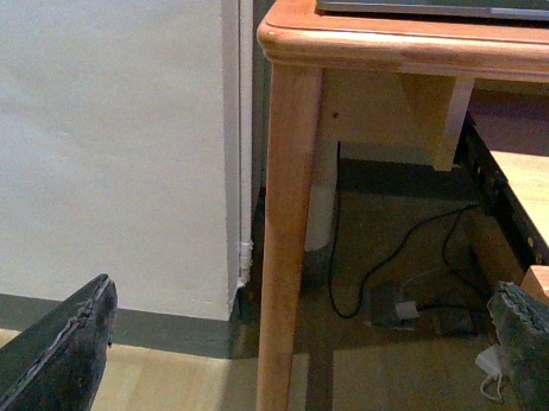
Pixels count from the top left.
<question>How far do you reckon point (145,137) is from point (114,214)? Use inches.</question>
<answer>Just about 6.7 in.</answer>
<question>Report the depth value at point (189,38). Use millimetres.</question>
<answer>Roughly 657 mm.</answer>
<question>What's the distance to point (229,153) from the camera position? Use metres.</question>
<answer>Its depth is about 0.765 m.</answer>
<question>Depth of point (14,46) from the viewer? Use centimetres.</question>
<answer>Its depth is about 67.4 cm.</answer>
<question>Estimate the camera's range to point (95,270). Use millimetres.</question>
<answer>899 mm, roughly.</answer>
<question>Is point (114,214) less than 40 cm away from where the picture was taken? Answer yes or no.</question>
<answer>no</answer>
